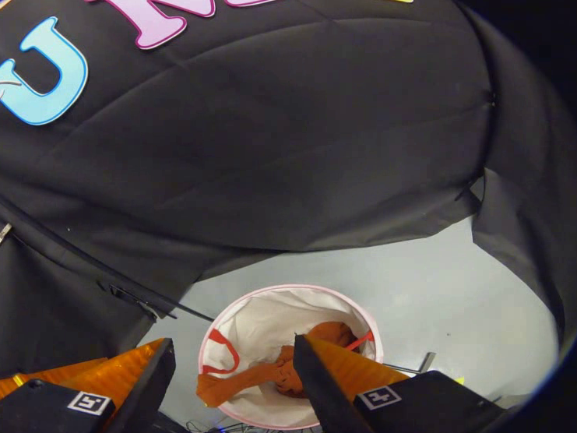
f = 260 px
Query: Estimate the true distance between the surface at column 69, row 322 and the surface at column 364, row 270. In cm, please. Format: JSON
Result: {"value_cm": 135.7}
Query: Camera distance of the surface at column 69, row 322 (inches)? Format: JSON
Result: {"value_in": 27.3}
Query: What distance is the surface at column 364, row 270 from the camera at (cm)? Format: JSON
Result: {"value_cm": 100.3}
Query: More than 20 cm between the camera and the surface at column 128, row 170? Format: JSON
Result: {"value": true}
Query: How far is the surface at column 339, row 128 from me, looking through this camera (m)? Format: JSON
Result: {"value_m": 0.536}
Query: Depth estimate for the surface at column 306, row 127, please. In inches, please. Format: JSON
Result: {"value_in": 20.5}
